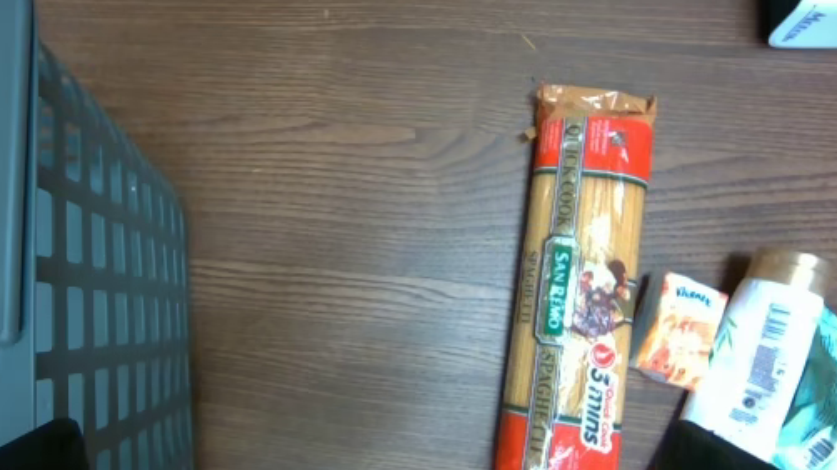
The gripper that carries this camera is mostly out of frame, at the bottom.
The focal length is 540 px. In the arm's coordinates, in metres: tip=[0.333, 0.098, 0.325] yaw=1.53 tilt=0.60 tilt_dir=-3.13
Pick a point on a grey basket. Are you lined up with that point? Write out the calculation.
Grey basket: pixel (7, 262)
Going straight down, the gripper lands at: (377, 361)
Error right in the image ≈ -0.106 m
Error up in the image ≈ 0.041 m
Image right, in the arm's axes = (cos(yaw), sin(yaw)) = (cos(1.53), sin(1.53)) = (0.041, 0.999)
Image up, in the arm's axes = (-sin(yaw), cos(yaw)) = (-0.999, 0.041)
Move = error right × image right + error up × image up = -0.106 × (0.041, 0.999) + 0.041 × (-0.999, 0.041) = (-0.045, -0.104) m
Target = tip + move = (0.333, 0.098) + (-0.045, -0.104) = (0.288, -0.006) m
Length of the move = √((-0.045)² + (-0.104)²) = 0.113 m
Lined up (within 0.02 m)? 0.113 ≥ 0.02, so no
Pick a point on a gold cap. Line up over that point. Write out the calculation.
Gold cap: pixel (782, 265)
Going straight down, the gripper lands at: (377, 361)
Error right in the image ≈ 0.284 m
Error up in the image ≈ 0.070 m
Image right, in the arm's axes = (cos(yaw), sin(yaw)) = (cos(1.53), sin(1.53)) = (0.041, 0.999)
Image up, in the arm's axes = (-sin(yaw), cos(yaw)) = (-0.999, 0.041)
Move = error right × image right + error up × image up = 0.284 × (0.041, 0.999) + 0.070 × (-0.999, 0.041) = (-0.058, 0.287) m
Target = tip + move = (0.333, 0.098) + (-0.058, 0.287) = (0.275, 0.385) m
Length of the move = √((-0.058)² + 0.287²) = 0.293 m
Lined up before the move (within 0.02 m)? 0.293 ≥ 0.02, so no
